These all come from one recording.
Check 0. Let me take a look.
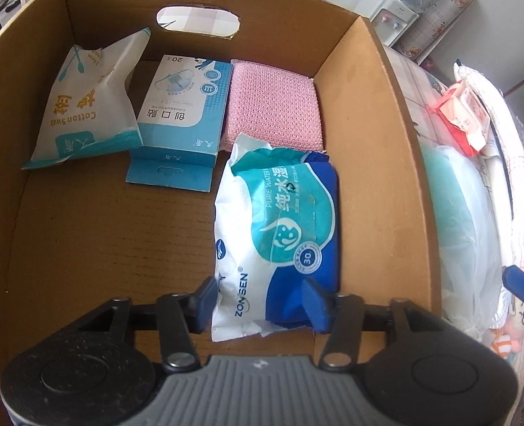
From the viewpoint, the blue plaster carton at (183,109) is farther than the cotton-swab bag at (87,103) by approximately 4.3 cm.
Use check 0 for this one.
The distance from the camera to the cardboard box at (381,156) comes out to 15.1 cm.
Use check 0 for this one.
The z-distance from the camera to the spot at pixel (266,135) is 19.9 cm.
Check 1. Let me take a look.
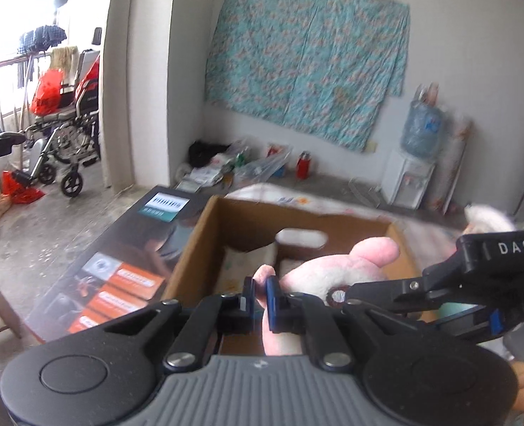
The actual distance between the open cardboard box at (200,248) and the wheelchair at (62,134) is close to 155.1 cm.
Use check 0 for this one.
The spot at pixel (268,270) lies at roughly 14.8 cm from the camera.
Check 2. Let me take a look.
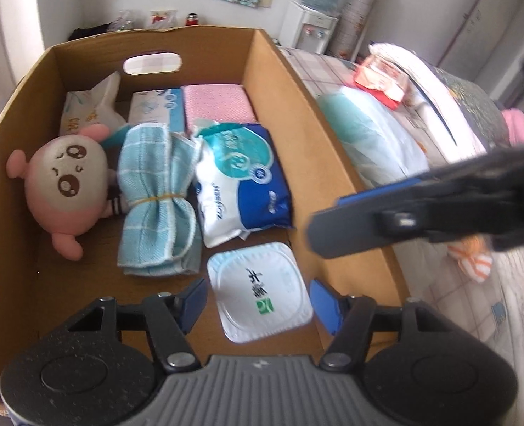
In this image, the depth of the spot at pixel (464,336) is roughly 5.8 cm.
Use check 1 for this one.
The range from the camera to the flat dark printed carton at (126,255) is 50.3 cm.
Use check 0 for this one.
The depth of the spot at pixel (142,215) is 18.5 cm.
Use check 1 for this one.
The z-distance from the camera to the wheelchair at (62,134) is 124.3 cm.
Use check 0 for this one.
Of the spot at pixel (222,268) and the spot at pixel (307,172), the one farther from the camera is the spot at pixel (307,172).
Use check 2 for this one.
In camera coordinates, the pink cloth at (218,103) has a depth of 32.1 cm.
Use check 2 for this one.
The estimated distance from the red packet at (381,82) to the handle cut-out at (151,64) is 43.4 cm.
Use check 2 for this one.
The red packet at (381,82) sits 46.5 cm from the camera.
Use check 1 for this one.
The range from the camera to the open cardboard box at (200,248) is 32.9 cm.
